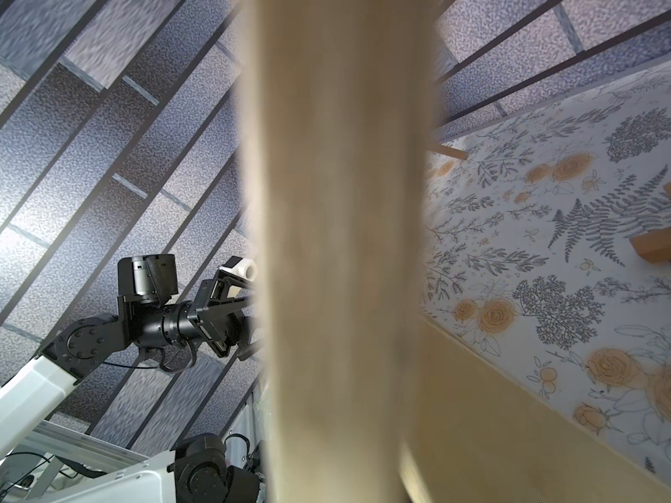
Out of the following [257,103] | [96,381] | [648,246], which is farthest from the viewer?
[96,381]

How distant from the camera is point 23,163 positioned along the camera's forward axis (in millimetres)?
555

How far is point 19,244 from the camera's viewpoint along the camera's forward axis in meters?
0.567

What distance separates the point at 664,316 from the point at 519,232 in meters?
0.159

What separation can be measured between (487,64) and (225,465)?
75.4cm

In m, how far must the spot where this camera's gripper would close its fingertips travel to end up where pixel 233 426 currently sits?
0.792

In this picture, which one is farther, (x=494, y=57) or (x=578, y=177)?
(x=494, y=57)

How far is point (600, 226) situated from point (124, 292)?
0.560 meters

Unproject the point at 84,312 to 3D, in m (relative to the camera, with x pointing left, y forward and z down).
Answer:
(0.539, 0.616, 0.123)

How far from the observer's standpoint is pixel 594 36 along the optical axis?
1.228ft

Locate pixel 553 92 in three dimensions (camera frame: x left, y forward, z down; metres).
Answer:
(-0.338, 0.430, -0.229)

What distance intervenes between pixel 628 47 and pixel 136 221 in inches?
34.68

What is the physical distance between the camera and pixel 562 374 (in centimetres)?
22.7

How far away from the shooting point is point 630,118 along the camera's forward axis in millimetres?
301

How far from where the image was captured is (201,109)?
0.641 meters

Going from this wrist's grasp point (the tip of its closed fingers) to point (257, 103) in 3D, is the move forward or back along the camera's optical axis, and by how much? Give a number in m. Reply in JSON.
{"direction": "back", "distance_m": 0.025}

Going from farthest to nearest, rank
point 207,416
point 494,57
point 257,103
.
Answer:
point 207,416, point 494,57, point 257,103

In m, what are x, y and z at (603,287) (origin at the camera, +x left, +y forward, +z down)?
(-0.230, 0.237, 0.029)

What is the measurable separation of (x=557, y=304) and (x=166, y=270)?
1.560 ft

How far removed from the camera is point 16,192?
0.557 meters

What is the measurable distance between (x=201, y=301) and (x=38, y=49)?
587mm

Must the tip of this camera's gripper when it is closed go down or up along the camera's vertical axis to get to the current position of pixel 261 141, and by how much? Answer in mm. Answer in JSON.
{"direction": "up", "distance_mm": 77}

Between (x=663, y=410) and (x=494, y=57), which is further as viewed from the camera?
(x=494, y=57)

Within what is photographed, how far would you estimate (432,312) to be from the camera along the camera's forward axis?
384 millimetres

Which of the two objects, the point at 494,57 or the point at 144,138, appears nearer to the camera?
the point at 494,57

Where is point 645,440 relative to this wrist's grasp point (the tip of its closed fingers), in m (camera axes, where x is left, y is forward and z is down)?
(-0.194, 0.078, 0.060)

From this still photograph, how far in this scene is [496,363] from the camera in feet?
0.905
